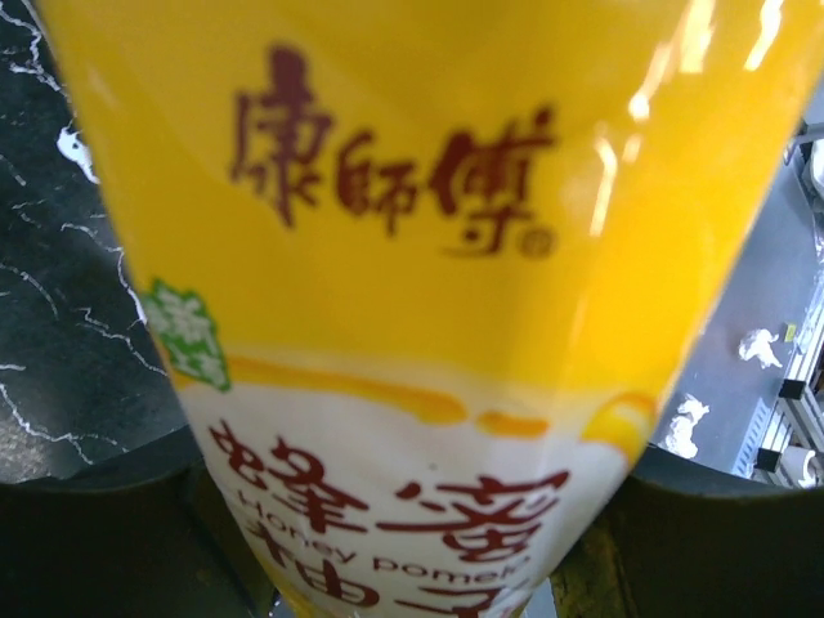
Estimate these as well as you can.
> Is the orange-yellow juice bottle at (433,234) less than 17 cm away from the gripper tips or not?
yep
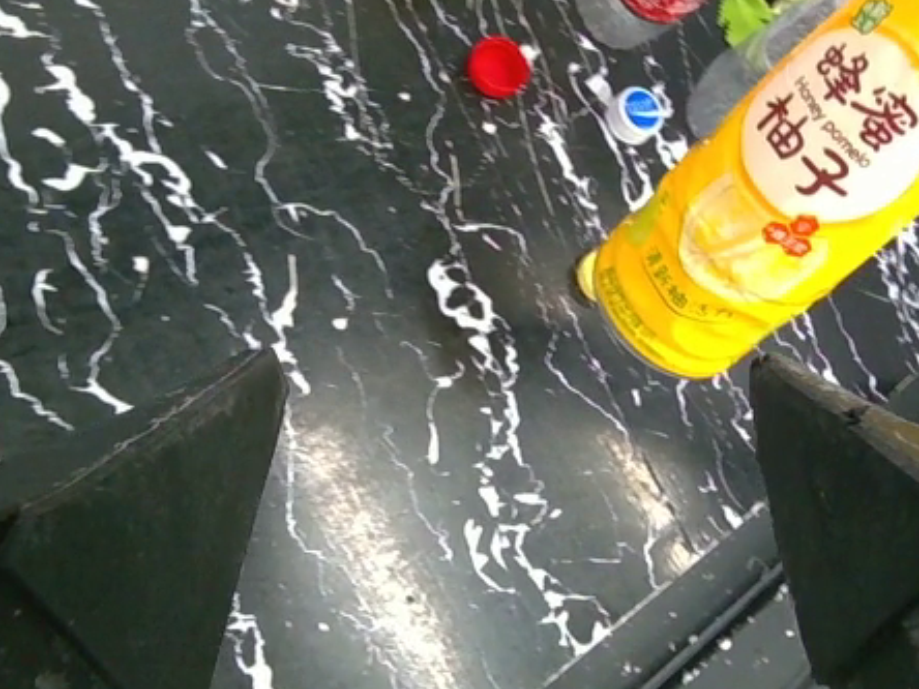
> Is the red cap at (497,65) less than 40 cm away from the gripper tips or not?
yep
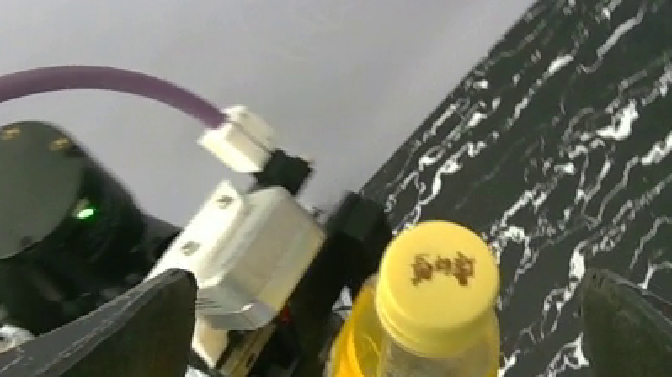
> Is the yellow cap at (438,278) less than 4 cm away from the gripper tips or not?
yep
